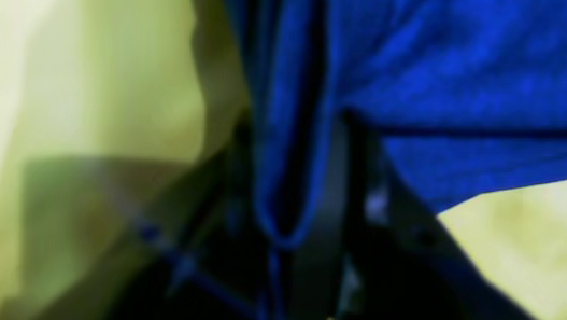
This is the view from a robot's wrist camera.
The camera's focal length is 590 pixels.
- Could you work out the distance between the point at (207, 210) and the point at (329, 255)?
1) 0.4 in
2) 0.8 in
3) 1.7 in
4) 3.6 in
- 2) 0.8 in
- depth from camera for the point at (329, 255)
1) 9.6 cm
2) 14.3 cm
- 1) 9.6 cm
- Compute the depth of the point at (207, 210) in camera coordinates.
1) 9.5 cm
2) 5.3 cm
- 1) 9.5 cm
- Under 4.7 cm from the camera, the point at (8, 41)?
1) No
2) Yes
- 1) No
